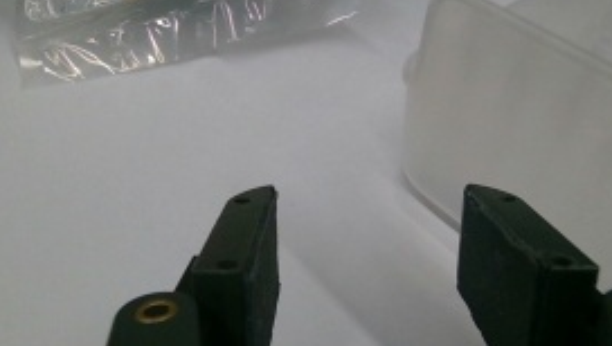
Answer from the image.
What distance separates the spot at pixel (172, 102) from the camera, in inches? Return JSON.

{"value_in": 9.5}

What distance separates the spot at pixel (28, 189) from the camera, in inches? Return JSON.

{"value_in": 8.0}

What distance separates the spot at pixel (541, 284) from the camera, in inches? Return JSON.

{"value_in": 2.7}

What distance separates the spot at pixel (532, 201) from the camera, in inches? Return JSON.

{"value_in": 5.6}

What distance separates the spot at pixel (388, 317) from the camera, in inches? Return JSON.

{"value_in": 6.5}

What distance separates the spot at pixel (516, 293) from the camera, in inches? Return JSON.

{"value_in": 3.0}

